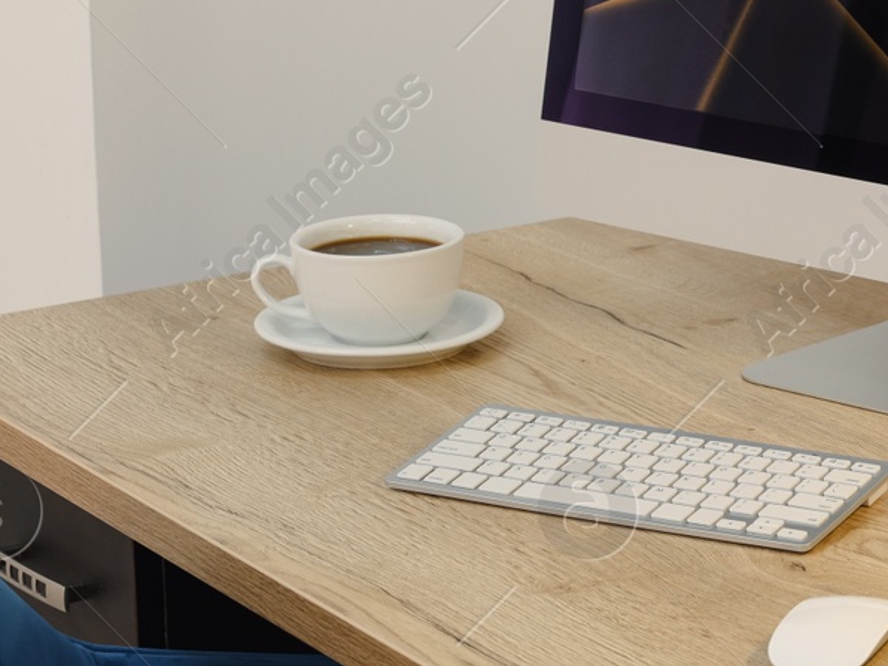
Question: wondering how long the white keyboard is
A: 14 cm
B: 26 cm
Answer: B: 26 cm

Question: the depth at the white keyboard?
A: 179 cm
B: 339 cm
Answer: A: 179 cm

